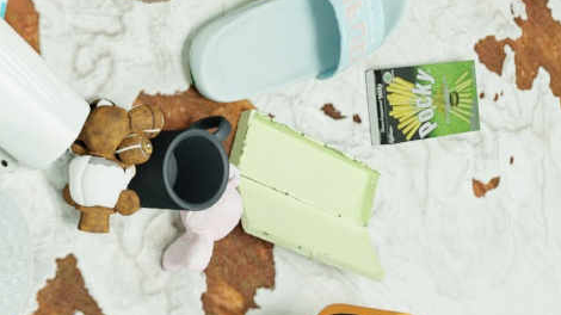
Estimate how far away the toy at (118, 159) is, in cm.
93.3
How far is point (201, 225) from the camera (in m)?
0.979
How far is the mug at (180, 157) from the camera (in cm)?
97.9
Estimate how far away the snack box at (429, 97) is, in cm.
119.7
